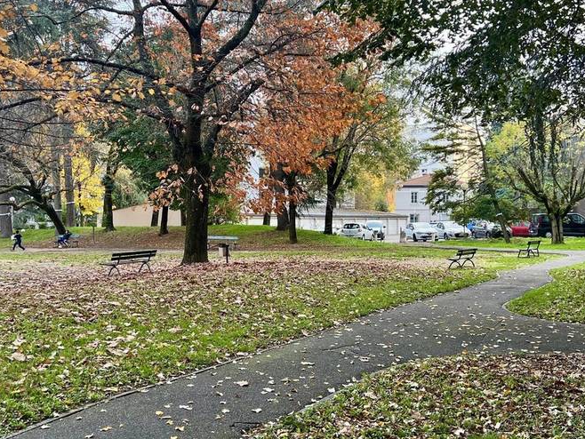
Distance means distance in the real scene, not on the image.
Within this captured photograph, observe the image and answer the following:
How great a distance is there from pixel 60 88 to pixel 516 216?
1170 inches

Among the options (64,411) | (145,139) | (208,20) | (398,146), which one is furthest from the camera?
(398,146)

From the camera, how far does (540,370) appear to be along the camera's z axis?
661cm

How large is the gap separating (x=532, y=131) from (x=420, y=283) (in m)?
7.23

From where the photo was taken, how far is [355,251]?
90.2ft

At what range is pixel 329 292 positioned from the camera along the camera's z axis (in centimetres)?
1202

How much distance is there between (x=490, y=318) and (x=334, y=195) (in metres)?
23.5

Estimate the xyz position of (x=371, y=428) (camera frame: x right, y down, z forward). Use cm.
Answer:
(67, 178, 482)

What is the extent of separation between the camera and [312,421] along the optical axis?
502 cm

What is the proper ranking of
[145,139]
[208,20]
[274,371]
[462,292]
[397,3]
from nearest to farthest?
[274,371] < [397,3] < [462,292] < [208,20] < [145,139]

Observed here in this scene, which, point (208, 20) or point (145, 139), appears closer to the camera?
point (208, 20)

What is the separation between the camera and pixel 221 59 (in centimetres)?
1455

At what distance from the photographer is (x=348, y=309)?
1042cm

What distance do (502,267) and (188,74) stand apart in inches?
500

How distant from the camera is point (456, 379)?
6.26 meters

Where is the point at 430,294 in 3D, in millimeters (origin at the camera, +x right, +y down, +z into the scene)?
(3142, 1711, 12932)

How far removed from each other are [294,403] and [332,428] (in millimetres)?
849

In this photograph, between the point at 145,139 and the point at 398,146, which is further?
the point at 398,146

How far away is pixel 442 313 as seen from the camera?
1064 cm

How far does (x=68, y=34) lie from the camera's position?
15.1m

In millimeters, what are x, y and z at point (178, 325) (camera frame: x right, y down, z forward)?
(-1732, 1605, 8442)

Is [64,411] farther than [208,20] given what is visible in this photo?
No

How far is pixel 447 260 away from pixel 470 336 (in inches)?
537
